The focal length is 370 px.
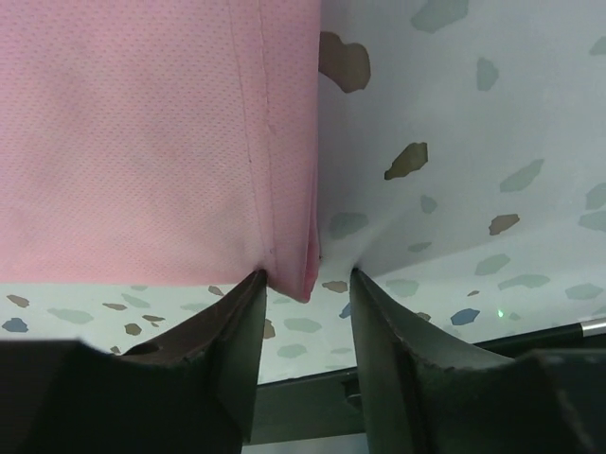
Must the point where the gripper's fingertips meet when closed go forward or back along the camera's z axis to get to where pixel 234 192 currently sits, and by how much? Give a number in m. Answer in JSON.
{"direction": "back", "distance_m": 0.036}

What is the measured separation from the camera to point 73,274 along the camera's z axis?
14.9 centimetres

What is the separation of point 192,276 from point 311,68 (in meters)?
0.096

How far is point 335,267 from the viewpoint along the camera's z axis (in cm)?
14.5

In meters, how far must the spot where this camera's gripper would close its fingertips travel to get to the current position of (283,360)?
0.088

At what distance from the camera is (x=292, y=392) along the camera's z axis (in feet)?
0.812

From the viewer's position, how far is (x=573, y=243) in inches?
5.18

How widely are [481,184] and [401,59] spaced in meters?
0.048

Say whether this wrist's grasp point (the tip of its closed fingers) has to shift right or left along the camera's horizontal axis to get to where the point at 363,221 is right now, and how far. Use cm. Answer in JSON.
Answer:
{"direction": "right", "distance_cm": 1.9}

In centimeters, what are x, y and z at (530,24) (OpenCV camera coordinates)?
(4.7, -4.5, 7.8)

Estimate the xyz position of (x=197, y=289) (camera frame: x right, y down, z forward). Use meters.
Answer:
(-0.049, 0.024, 0.160)

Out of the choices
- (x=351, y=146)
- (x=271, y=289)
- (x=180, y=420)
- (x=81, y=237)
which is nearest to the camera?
(x=180, y=420)

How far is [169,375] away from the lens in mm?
47

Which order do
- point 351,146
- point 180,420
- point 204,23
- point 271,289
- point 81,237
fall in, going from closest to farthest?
point 180,420
point 204,23
point 351,146
point 81,237
point 271,289

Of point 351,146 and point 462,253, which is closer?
point 351,146

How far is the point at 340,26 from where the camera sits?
80mm

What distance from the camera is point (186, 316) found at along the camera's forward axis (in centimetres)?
17.8

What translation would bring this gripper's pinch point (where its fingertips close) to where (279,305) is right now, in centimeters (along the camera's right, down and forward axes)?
(-1.3, 1.5, 2.0)

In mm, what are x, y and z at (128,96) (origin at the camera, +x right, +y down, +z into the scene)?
(-46, -34, 92)

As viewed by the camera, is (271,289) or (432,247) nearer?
(432,247)

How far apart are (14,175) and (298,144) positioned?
87mm

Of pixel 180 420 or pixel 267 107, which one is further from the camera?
pixel 267 107

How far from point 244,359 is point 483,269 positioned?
9.9 centimetres

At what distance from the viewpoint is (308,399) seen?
255 millimetres

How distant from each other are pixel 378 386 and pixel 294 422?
9.43 inches

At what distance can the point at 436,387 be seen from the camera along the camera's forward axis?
49mm

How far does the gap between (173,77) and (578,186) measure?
11.9 centimetres
